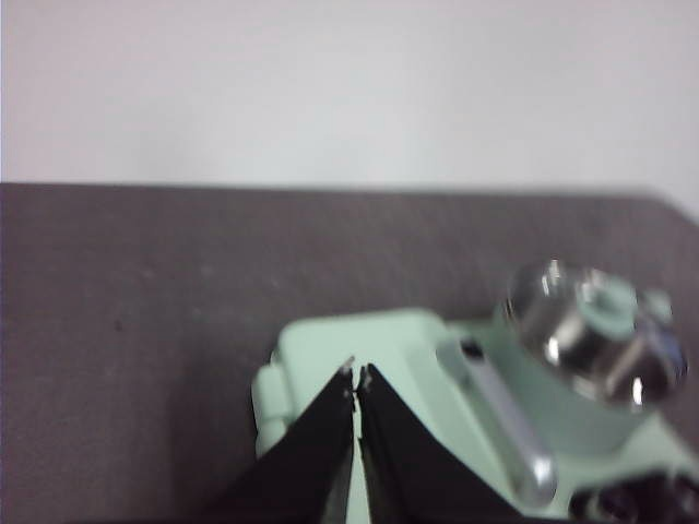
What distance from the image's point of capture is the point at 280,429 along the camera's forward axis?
371 mm

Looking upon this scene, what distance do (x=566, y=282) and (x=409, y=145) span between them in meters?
0.412

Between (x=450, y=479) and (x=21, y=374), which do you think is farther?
(x=21, y=374)

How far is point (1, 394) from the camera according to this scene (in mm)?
426

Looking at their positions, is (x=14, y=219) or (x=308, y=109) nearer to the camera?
(x=14, y=219)

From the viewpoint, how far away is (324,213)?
0.727 meters

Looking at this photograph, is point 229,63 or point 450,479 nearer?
point 450,479

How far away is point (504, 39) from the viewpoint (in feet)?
2.435

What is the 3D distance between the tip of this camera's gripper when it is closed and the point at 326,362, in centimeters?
28.2

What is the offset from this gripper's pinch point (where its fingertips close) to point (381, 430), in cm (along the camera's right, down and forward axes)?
(0.4, 0.3, -4.6)

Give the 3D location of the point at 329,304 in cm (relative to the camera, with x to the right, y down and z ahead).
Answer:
(-3.3, 4.9, 58.4)

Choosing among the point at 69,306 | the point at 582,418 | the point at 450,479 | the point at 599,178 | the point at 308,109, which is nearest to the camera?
the point at 450,479

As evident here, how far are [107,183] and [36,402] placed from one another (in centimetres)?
34.7

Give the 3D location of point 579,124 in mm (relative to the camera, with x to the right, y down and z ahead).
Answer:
(400, -248, 899)

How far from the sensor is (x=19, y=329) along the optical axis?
47.8cm

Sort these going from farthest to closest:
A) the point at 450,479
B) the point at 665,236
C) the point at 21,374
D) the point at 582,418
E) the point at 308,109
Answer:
the point at 665,236 → the point at 308,109 → the point at 21,374 → the point at 582,418 → the point at 450,479

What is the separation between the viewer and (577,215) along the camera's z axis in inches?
33.87

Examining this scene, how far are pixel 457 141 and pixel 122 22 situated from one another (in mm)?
515

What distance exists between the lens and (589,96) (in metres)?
0.864

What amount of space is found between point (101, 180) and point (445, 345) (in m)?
0.530

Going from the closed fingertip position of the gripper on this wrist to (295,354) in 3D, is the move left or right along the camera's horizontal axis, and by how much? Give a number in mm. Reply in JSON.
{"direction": "left", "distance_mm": 51}

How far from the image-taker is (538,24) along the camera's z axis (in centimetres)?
74.4

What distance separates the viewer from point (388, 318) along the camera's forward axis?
1.510ft

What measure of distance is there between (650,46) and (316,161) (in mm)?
594

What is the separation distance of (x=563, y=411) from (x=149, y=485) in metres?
0.333

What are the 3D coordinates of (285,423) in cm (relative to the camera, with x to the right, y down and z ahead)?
(-5.4, 12.2, 37.6)

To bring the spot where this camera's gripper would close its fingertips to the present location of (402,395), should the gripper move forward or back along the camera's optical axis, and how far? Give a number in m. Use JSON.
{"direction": "forward", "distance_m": 0.263}
